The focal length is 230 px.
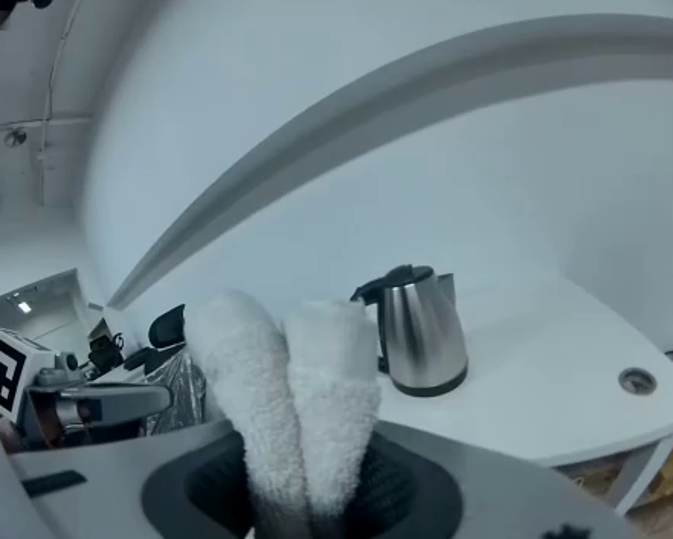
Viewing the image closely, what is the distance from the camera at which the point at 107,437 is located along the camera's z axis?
105mm

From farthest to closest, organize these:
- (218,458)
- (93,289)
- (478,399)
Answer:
1. (93,289)
2. (478,399)
3. (218,458)

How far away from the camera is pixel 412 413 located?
335 mm

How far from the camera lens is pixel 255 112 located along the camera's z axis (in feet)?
2.238

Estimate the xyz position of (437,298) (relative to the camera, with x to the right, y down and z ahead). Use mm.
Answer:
(166, 45, 367)

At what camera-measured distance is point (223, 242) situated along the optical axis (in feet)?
3.544

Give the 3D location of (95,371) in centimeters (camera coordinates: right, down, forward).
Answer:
(-312.7, 127.3, 186.3)

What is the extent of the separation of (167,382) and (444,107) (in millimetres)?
1445

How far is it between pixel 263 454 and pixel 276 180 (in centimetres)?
93.3

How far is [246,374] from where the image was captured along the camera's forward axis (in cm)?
7.4

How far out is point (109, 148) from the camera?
1172 millimetres

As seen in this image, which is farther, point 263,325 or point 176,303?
point 176,303

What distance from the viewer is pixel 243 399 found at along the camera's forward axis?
0.231 ft

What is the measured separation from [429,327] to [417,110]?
63.7cm

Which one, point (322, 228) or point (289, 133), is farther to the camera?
point (322, 228)

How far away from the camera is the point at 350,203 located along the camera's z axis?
790mm

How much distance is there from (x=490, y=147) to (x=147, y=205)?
1605 millimetres

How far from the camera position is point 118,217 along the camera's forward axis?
4.246 ft

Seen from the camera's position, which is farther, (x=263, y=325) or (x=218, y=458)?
(x=263, y=325)

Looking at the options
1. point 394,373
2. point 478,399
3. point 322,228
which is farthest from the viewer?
point 322,228

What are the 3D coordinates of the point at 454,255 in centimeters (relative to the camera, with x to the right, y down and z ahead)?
(37.3, -4.8, 70.9)

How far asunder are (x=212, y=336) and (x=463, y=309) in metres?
0.691

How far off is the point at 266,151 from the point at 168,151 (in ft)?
1.941
